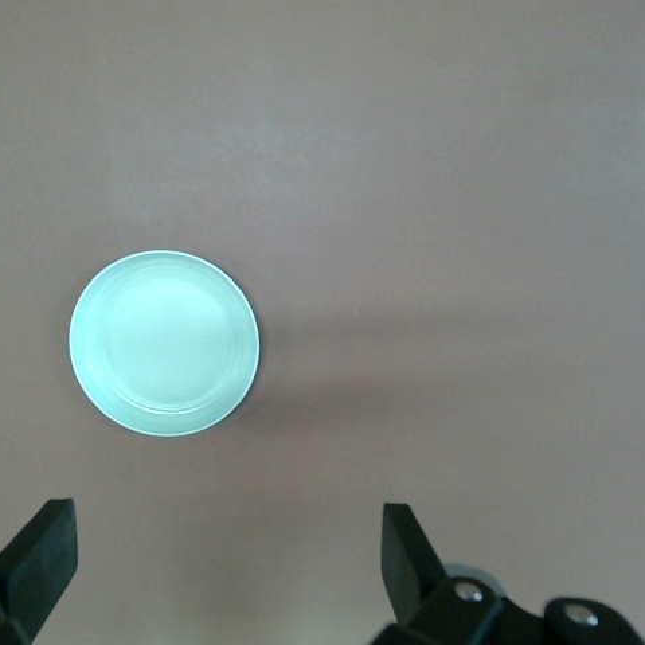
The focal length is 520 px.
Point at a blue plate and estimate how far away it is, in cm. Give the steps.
Location: (164, 332)
Opposite edges: (70, 343), (258, 343)
Apparent size = 258 - 70 = 188 px
True size ≈ 19.8 cm
Distance from the camera = focal length * true size / apparent size = 520 * 19.8 / 188 = 54.8 cm
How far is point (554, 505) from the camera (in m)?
0.59
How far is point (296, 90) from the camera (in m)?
0.52
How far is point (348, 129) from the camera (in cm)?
52.7
